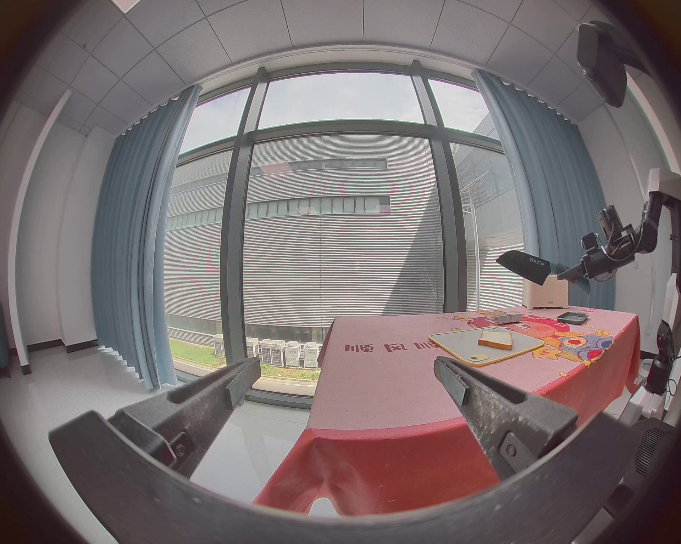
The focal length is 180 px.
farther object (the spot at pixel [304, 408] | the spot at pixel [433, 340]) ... the spot at pixel [304, 408]
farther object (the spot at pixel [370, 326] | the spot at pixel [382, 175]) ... the spot at pixel [382, 175]
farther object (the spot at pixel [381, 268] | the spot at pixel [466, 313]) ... the spot at pixel [381, 268]
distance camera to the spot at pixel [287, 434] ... 0.833 metres
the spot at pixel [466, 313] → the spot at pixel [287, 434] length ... 1.132 metres
